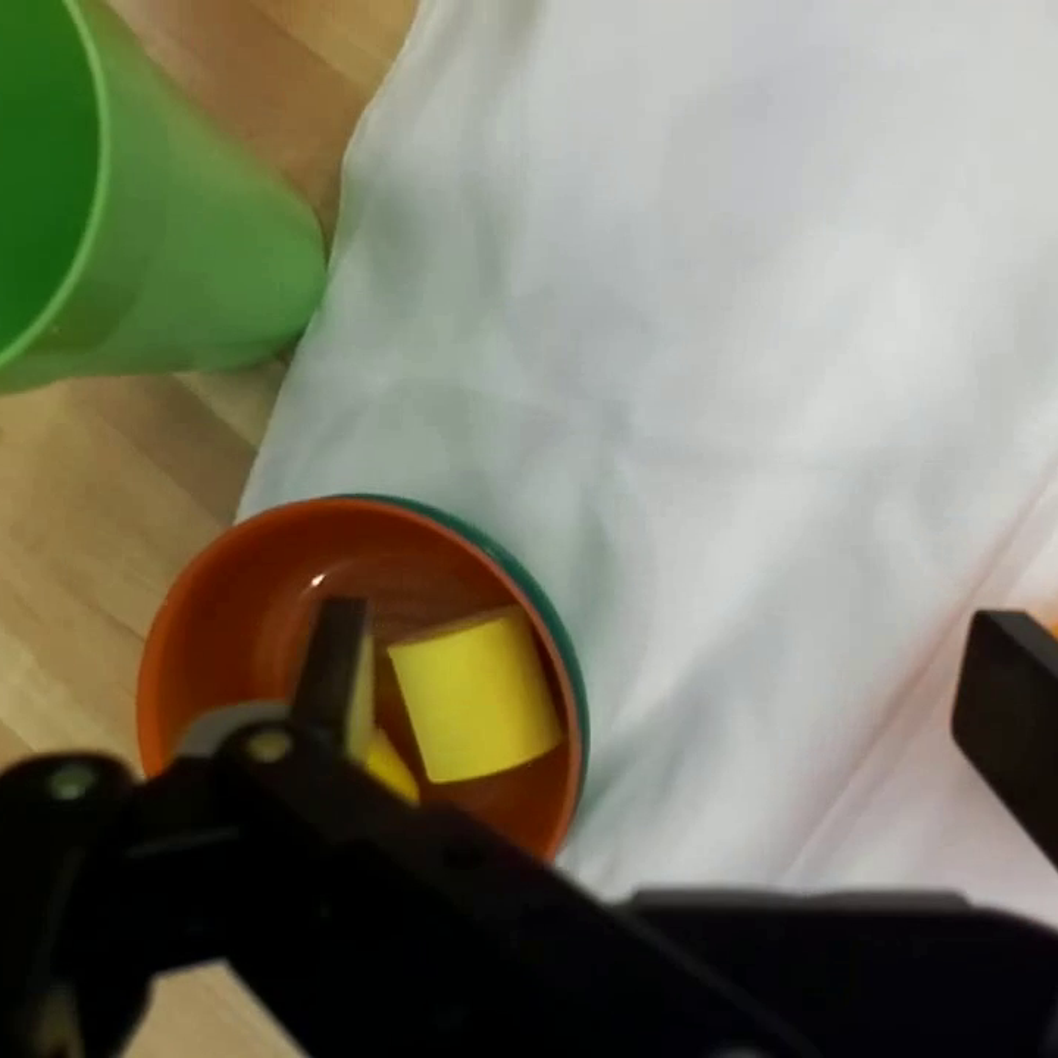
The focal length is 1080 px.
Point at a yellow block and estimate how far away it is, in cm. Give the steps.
Location: (482, 714)
Opposite edges: (455, 625), (499, 770)
Size in pixels = √((499 − 455)² + (770 − 625)²) = 152 px
True size ≈ 3.8 cm
Distance from the camera = focal length × true size ÷ size in pixels = 1080 × 3.8 ÷ 152 = 27.0 cm
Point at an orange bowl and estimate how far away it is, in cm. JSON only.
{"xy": [346, 545], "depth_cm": 30.8}
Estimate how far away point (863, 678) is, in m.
0.295
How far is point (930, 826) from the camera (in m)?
0.304
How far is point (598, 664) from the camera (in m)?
0.313
